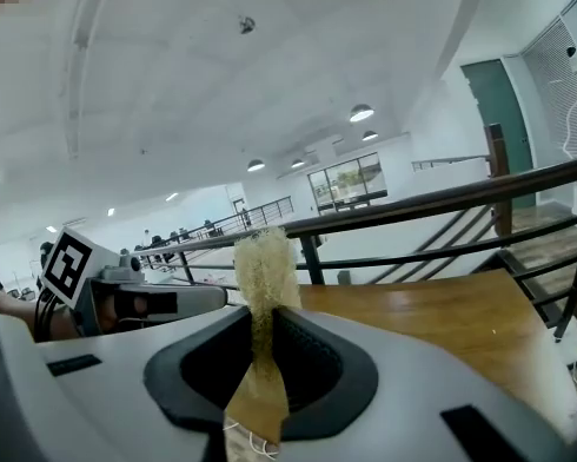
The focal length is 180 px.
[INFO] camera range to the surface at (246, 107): 3.63 m
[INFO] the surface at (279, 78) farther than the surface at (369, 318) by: 2.48 m
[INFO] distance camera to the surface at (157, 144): 3.30 m
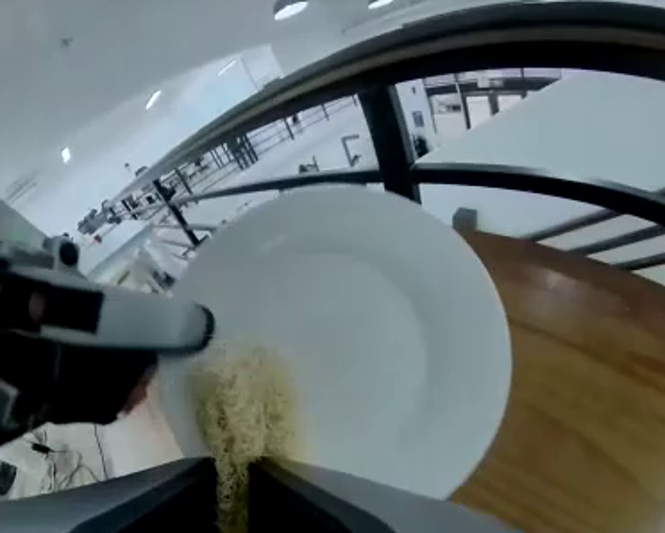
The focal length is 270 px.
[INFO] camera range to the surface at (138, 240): 1.35 m
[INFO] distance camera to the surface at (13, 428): 0.05 m
